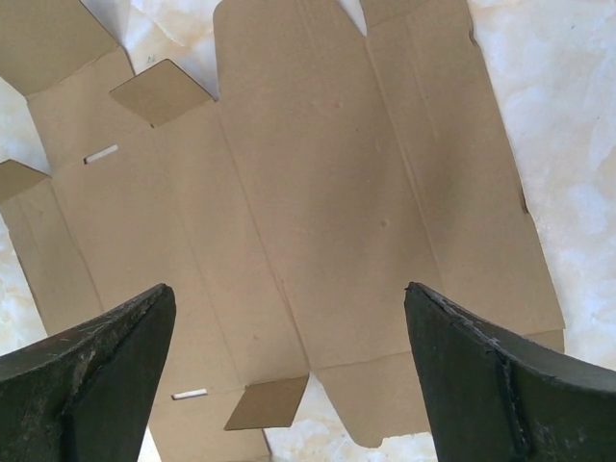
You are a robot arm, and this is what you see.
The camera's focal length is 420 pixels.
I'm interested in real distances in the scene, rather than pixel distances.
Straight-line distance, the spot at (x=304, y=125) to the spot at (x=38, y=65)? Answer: Approx. 188 mm
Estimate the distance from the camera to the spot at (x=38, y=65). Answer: Approx. 270 mm
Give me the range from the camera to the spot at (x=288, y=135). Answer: Approx. 238 mm
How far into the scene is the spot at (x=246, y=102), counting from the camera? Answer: Approx. 241 mm
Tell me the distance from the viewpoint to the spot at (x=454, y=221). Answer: Approx. 221 mm
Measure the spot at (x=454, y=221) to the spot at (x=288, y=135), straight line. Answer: Approx. 103 mm
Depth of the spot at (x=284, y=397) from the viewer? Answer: Approx. 249 mm
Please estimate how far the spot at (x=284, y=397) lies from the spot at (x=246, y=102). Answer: Approx. 176 mm
